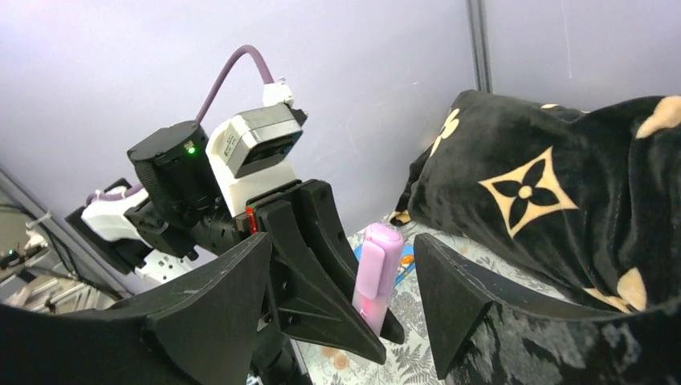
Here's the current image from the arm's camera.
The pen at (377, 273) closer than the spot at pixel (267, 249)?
No.
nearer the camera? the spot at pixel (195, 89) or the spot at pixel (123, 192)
The spot at pixel (123, 192).
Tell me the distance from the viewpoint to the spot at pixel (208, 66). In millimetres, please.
Around 657 millimetres.
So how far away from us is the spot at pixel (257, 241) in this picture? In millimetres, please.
Around 130 millimetres.
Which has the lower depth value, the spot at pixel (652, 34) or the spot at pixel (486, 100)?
The spot at pixel (652, 34).
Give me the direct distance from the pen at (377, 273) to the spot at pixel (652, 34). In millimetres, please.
Around 669 millimetres.
